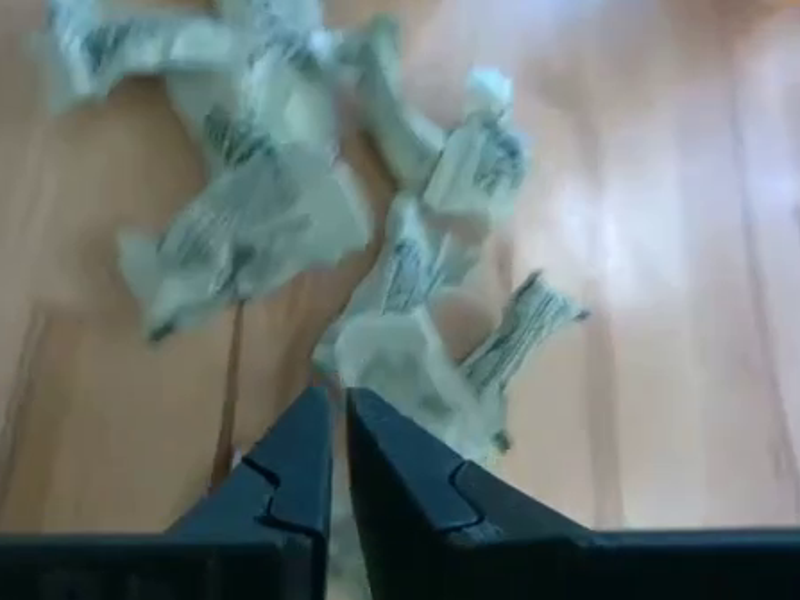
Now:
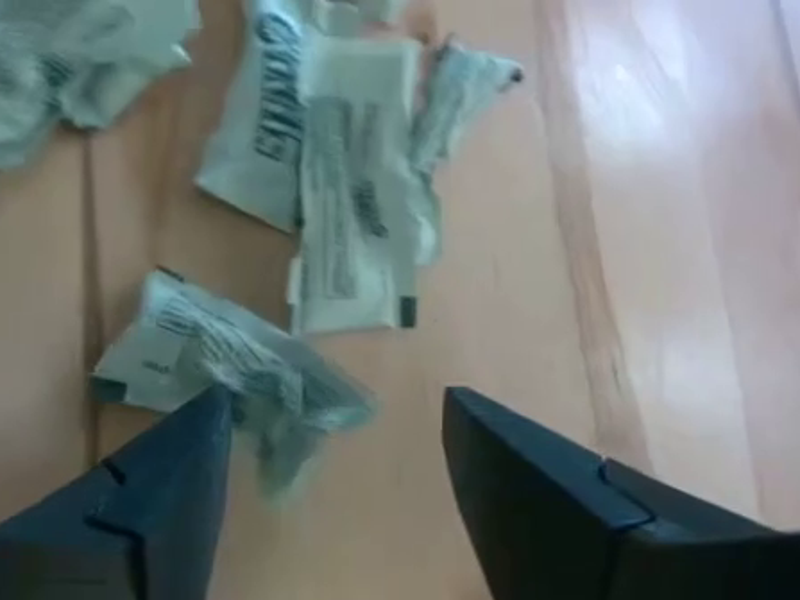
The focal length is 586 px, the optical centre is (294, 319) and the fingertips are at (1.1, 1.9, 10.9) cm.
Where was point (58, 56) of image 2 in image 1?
[250, 246]
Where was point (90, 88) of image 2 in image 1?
[262, 271]
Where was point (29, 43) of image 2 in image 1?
[229, 232]
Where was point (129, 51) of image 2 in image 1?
[303, 249]
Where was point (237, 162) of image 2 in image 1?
[351, 345]
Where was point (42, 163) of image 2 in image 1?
[204, 321]
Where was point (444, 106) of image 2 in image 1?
[528, 331]
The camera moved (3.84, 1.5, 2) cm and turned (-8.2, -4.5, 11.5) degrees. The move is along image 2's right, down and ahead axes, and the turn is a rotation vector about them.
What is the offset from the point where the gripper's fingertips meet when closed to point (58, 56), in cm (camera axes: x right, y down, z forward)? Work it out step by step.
Match in image 1: (250, 246)
Lens distortion: small
With the camera's turn undone = (250, 246) rotated by (8.2, 4.5, -11.5) degrees = (273, 166)
Parallax in x = 273 - 58 = 215 px
Pixels from centre = 273 - 294 = -21 px
Depth = (focal length * move right - pixels from centre * move ahead) / parallax = (586 * 3.84 - (-21) * 2) / 215 = (2250.24 - (-42)) / 215 = 2292.24 / 215 = 10.7 cm
Right of the camera = (x - centre x) * depth / focal length = (58 - 294) * 10.7 / 586 = -4.3 cm
Down from the camera = (y - centre y) * depth / focal length = (56 - 319) * 10.7 / 586 = -4.8 cm
From the fingertips = (right, down, depth) - fingertips = (-4.3, -4.8, 10.7) - (1.1, 1.9, 10.9) = (-5.4, -6.7, -0.2) cm
Would closing now pinch that exact spot? no
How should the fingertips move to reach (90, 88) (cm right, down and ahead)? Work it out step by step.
Match in image 1: (262, 271)
Lens distortion: small
With the camera's turn undone = (262, 271) rotated by (8.2, 4.5, -11.5) degrees = (290, 189)
Parallax in x = 290 - 90 = 200 px
Pixels from centre = 290 - 294 = -4 px
Depth = (focal length * move right - pixels from centre * move ahead) / parallax = (586 * 3.84 - (-4) * 2) / 200 = (2250.24 - (-8)) / 200 = 2258.24 / 200 = 11.3 cm
Right of the camera = (x - centre x) * depth / focal length = (90 - 294) * 11.3 / 586 = -3.9 cm
Down from the camera = (y - centre y) * depth / focal length = (88 - 319) * 11.3 / 586 = -4.5 cm
From the fingertips = (right, down, depth) - fingertips = (-3.9, -4.5, 11.3) - (1.1, 1.9, 10.9) = (-5.0, -6.4, 0.4) cm
Would closing now pinch that exact spot? no
